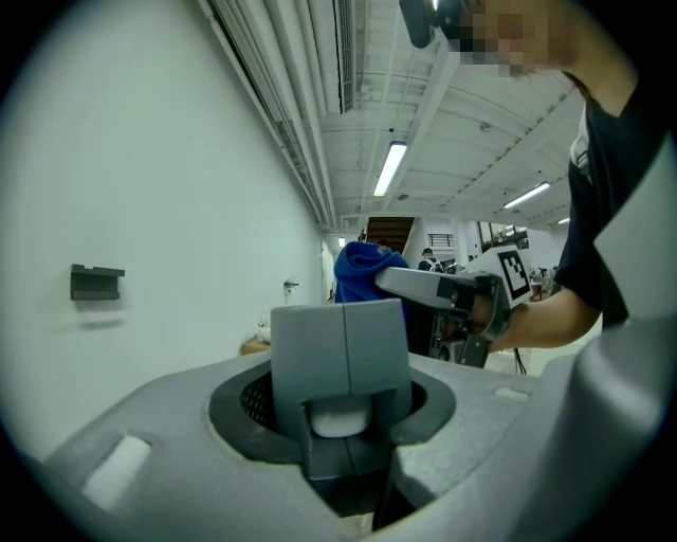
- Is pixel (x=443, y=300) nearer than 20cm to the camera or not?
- Yes
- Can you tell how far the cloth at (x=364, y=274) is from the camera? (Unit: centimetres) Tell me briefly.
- It's roughly 16cm from the lens.
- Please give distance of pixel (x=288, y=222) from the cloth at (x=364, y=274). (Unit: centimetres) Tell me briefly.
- About 205cm apart.
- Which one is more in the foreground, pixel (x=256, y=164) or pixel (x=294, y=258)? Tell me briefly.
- Going with pixel (x=256, y=164).
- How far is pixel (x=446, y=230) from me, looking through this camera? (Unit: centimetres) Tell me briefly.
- Pixel (x=446, y=230) sits about 358cm away.
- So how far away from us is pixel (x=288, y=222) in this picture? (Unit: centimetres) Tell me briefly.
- Pixel (x=288, y=222) sits about 201cm away.
